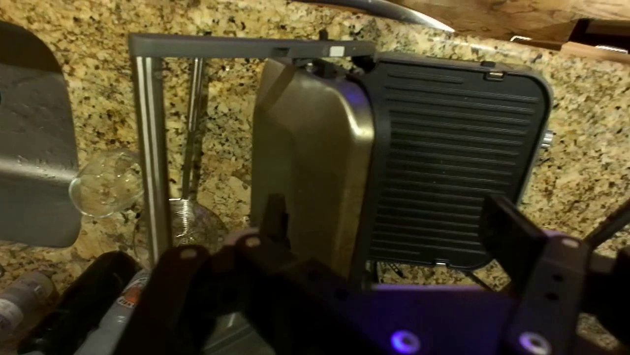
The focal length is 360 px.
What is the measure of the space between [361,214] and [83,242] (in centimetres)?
60.8

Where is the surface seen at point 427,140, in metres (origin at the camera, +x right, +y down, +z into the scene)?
(0.144, -0.049, 0.471)

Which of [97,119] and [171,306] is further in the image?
[97,119]

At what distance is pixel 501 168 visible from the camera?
1.584 ft

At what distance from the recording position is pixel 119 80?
54.9 cm

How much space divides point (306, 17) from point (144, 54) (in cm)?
31.3

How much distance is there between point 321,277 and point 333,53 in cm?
29.8

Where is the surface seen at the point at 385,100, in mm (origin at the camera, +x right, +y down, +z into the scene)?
(86, -98, 455)

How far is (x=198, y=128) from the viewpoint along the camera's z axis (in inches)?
22.53

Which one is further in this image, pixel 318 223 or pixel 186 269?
pixel 318 223

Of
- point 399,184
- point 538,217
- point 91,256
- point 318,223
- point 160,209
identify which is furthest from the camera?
point 91,256

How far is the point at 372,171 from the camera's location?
0.27 meters

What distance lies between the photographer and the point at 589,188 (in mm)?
591

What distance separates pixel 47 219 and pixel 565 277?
889 mm

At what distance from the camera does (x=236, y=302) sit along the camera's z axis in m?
0.12

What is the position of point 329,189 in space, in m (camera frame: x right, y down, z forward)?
(0.010, 0.009, 0.294)

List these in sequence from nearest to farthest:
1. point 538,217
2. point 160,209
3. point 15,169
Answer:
point 160,209 < point 538,217 < point 15,169

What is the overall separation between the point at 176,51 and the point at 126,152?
0.40 metres

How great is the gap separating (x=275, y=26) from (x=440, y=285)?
530 millimetres

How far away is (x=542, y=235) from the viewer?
126 millimetres

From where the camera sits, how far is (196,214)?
2.072 feet

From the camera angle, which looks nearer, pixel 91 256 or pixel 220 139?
pixel 220 139

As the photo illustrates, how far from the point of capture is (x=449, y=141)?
1.545 feet
